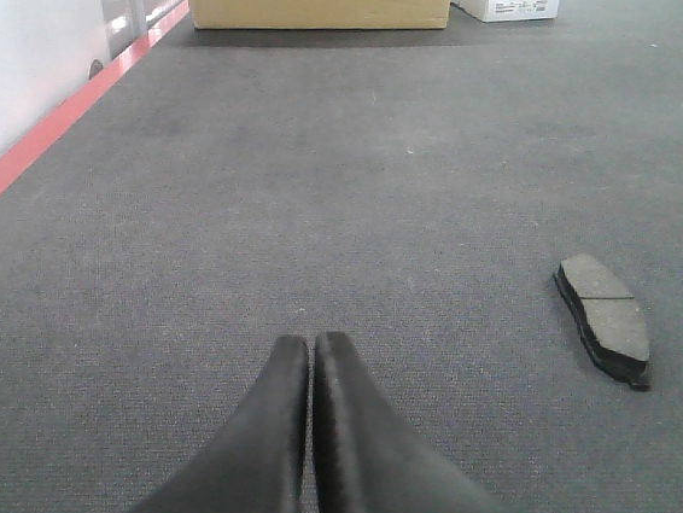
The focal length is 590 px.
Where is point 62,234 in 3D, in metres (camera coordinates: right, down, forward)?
(-0.215, -0.017, 0.450)

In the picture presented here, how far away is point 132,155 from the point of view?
57.8cm

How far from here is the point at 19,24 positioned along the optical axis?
0.671 m

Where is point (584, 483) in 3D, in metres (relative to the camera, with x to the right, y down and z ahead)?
(0.109, 0.102, 0.282)

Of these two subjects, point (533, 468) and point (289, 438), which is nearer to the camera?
point (289, 438)

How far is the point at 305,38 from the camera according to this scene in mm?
1005

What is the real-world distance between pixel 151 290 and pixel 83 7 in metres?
0.644

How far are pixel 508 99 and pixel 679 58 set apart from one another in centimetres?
33.4

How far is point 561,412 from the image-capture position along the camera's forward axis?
1.034 ft

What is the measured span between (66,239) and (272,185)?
0.572ft

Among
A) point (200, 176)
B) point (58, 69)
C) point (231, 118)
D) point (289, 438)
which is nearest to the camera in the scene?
point (289, 438)

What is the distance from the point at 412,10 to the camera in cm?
101.6

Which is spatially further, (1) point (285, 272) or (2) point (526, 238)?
(2) point (526, 238)

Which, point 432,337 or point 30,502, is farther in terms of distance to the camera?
point 432,337

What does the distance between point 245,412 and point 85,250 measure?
386 millimetres

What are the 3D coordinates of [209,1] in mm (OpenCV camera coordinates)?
(-230, -444, 1011)

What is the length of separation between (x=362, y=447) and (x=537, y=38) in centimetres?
102.4

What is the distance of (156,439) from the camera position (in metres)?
0.294

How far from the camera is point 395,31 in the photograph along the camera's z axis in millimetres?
1031

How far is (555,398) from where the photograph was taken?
0.322m

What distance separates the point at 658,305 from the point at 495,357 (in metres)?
0.120

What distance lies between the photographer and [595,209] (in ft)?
1.602

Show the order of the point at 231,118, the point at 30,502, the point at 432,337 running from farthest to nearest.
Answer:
the point at 231,118
the point at 432,337
the point at 30,502
